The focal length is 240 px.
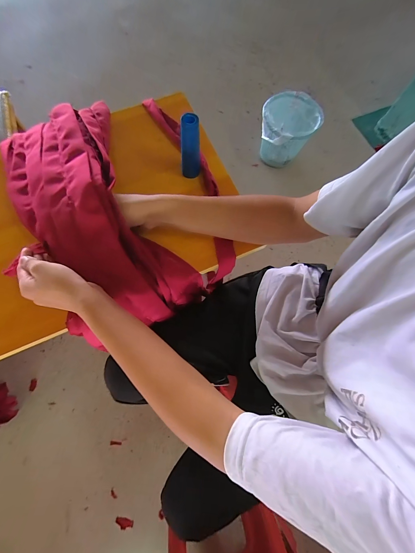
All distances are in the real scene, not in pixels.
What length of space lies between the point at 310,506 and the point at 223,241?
0.35 metres

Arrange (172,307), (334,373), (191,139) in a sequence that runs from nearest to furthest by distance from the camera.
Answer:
(334,373), (191,139), (172,307)

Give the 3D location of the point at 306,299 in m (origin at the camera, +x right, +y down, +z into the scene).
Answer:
(0.189, 0.043, 0.461)

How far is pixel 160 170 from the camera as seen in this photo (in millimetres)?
472

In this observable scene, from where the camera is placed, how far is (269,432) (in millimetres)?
243

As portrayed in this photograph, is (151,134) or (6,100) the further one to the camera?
(6,100)

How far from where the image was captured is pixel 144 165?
0.47m

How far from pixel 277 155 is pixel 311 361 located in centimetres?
115.1

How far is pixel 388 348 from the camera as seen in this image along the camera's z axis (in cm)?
25.7

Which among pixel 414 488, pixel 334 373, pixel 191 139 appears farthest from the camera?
pixel 191 139

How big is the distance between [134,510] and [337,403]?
1028 millimetres

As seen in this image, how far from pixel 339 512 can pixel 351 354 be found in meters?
0.16

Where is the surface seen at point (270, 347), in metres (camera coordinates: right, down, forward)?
(0.118, 0.133, 0.451)

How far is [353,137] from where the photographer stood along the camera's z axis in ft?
4.84

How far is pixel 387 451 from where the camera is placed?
21.8cm

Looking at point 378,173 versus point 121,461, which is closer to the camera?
point 378,173

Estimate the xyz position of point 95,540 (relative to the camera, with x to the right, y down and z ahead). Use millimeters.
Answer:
(-403, 955, 876)

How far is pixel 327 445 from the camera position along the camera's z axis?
23.5 cm

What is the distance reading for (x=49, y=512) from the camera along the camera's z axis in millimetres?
884

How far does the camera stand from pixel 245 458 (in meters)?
0.24

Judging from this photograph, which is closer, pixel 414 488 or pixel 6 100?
pixel 414 488

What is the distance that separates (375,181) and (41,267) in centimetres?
42.1

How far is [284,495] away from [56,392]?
1107 millimetres
